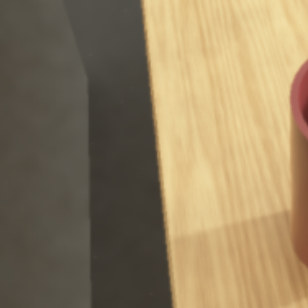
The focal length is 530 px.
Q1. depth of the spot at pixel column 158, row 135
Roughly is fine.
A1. Around 32 cm.

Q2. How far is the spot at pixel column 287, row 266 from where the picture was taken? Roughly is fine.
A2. Around 26 cm.

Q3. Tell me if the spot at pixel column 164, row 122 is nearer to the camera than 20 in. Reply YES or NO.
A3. YES.

